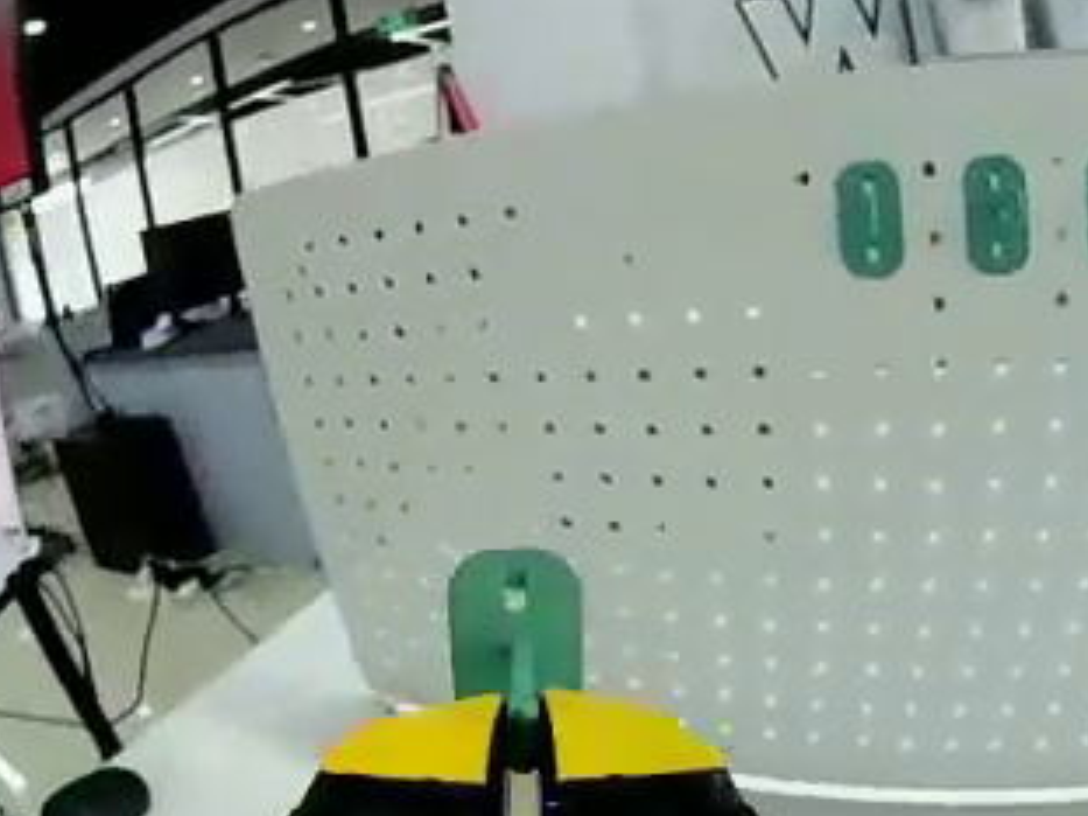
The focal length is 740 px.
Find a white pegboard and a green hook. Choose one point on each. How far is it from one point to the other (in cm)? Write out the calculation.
White pegboard: at (862, 502), depth ≈ 29.1 cm
Green hook: at (516, 625), depth ≈ 13.1 cm
Gap across the image ≈ 14.8 cm
Depth gap = 29.1 − 13.1 = 16.0 cm
Distance = √(gap across the image² + depth gap²) = √(14.8² + 16.0²) = 21.8 cm
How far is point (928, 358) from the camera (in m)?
0.26
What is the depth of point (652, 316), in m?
0.31
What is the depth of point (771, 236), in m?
0.28
